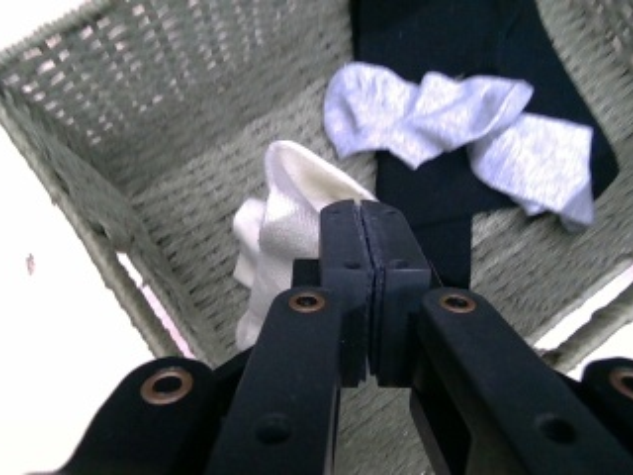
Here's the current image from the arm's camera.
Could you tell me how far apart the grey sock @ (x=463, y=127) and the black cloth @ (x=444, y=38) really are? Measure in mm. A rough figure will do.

approx. 88 millimetres

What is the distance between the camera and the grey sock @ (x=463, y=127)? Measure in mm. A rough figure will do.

approx. 275 millimetres

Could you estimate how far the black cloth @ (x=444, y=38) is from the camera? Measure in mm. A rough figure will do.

approx. 317 millimetres

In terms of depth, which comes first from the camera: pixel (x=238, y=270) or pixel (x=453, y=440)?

pixel (x=453, y=440)

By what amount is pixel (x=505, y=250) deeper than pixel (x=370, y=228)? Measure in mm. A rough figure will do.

approx. 198 millimetres

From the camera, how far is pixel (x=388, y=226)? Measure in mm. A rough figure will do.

approx. 109 millimetres

